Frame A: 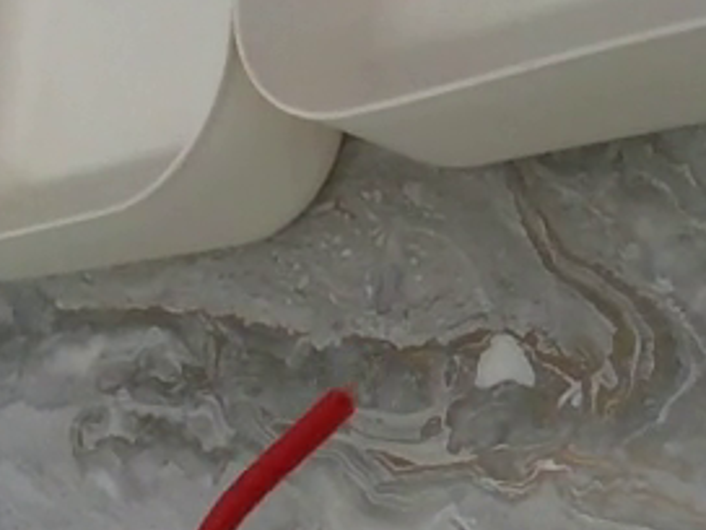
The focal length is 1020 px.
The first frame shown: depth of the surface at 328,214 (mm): 391
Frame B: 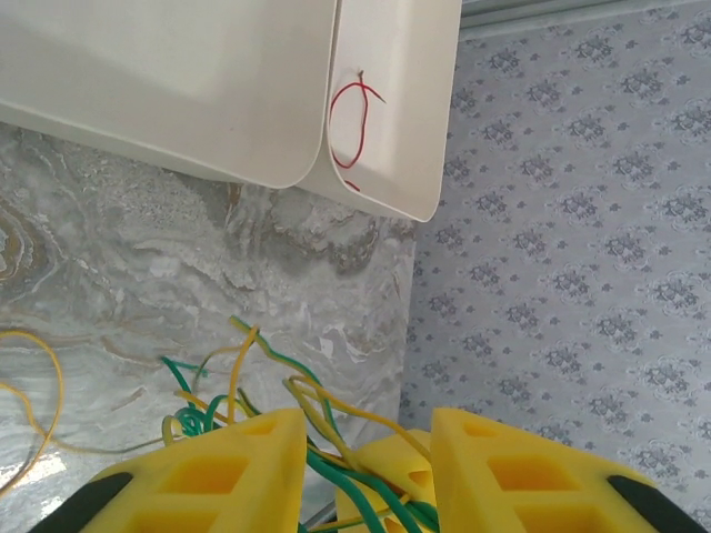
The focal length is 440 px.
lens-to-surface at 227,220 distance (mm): 352
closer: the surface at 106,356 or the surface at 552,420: surface at 106,356
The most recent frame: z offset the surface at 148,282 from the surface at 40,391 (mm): 51
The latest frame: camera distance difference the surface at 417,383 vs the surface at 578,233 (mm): 115
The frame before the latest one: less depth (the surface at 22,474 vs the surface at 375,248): surface at 375,248
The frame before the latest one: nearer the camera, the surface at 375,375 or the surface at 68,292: surface at 375,375
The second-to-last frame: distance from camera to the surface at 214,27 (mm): 458
